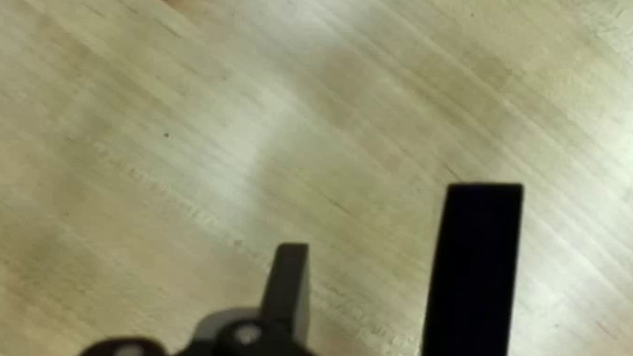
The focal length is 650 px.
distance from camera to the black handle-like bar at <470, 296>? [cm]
14.3 cm

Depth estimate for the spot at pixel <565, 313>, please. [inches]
9.0 in

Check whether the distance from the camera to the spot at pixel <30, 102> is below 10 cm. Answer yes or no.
no

